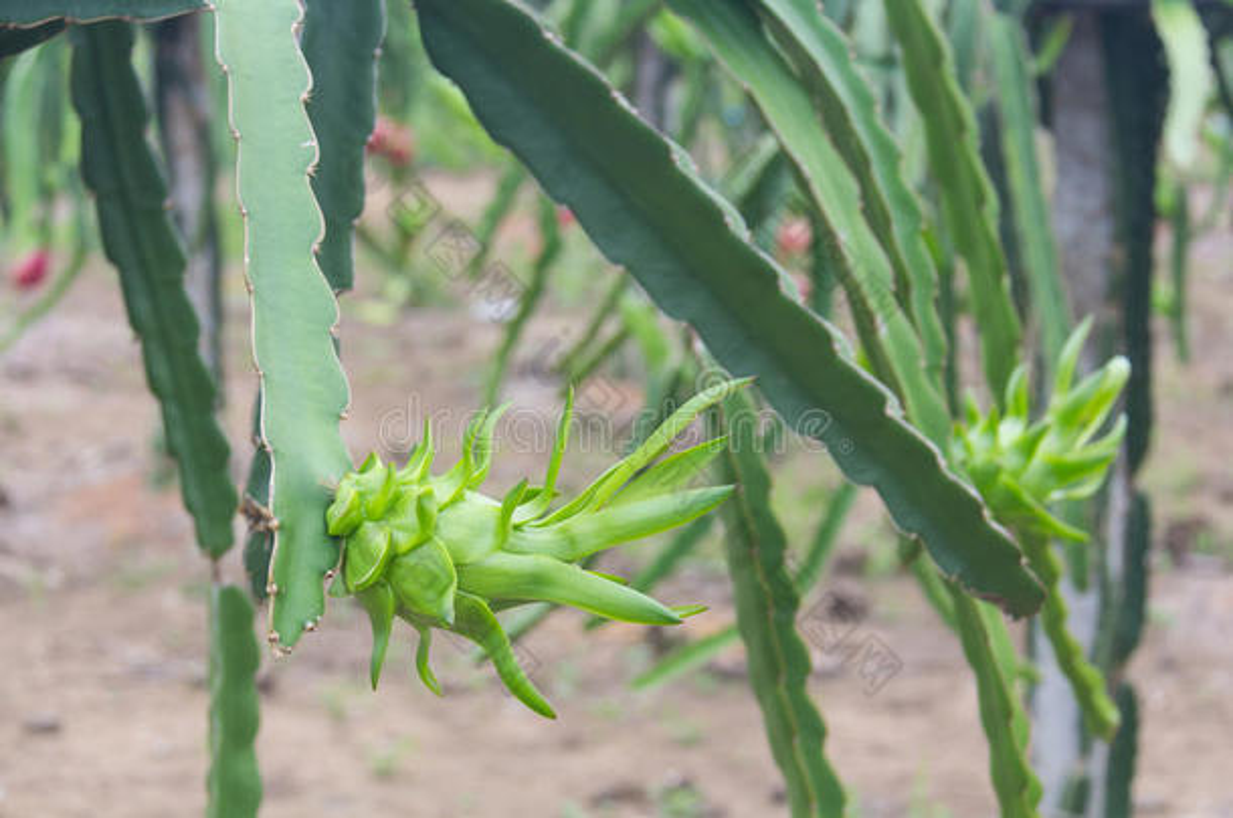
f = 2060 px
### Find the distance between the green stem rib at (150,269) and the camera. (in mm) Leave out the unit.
986

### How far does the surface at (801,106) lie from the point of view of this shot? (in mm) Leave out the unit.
956

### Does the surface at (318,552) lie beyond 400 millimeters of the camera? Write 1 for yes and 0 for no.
1

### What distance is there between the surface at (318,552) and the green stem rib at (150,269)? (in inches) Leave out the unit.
14.3

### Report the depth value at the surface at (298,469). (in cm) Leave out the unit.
66.6

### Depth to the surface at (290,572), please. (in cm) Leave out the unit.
65.5

